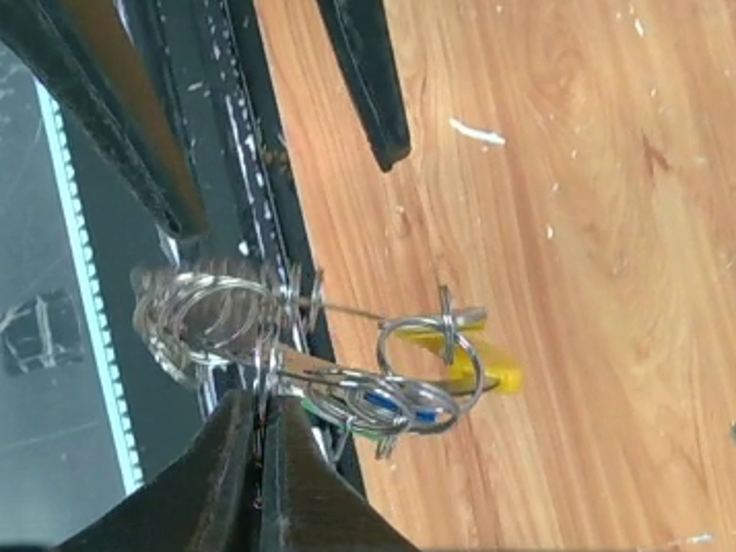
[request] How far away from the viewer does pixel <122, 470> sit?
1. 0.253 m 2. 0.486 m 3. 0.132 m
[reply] 2. 0.486 m
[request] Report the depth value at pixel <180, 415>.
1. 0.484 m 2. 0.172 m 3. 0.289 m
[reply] 1. 0.484 m
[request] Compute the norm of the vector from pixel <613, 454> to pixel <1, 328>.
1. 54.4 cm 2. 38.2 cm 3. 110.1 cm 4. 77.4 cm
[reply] 2. 38.2 cm
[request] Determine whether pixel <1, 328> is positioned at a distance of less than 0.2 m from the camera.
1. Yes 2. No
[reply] 2. No
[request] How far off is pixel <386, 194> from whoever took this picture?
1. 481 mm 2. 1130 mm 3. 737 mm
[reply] 1. 481 mm
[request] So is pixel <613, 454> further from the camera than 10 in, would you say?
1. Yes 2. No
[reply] 1. Yes
